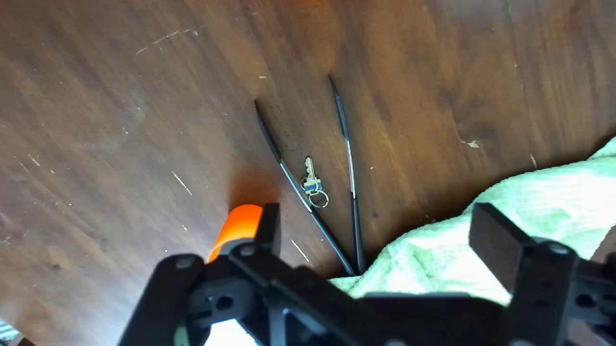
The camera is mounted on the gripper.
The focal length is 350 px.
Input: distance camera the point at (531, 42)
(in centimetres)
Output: 37.3 centimetres
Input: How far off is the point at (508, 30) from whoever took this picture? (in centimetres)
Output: 36.6 centimetres
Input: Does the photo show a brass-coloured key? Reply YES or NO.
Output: YES
